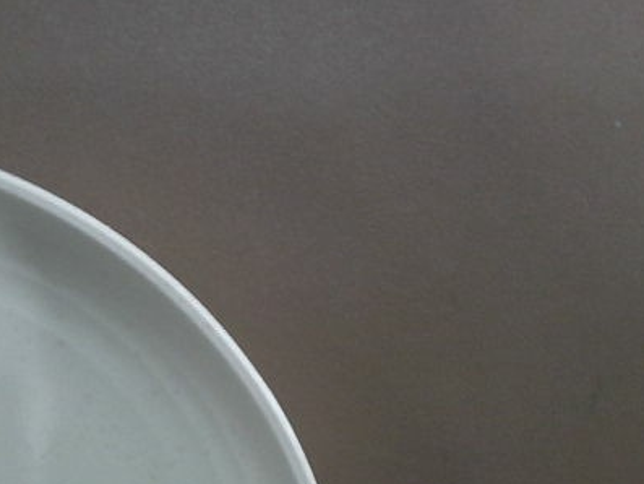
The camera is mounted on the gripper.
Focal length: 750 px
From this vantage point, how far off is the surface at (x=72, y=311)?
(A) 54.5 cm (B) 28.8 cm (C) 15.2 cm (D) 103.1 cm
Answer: C
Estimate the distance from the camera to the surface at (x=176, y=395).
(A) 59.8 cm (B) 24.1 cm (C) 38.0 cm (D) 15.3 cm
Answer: D
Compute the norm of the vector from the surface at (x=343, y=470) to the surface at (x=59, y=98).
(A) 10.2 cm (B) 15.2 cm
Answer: A
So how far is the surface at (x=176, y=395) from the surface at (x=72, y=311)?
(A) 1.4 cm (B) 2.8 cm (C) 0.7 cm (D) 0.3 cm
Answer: B
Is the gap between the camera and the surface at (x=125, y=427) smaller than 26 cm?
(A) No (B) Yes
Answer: B
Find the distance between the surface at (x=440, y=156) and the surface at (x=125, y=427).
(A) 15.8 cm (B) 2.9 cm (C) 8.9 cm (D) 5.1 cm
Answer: C
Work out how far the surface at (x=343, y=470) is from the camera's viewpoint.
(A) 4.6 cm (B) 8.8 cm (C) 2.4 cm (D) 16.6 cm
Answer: D
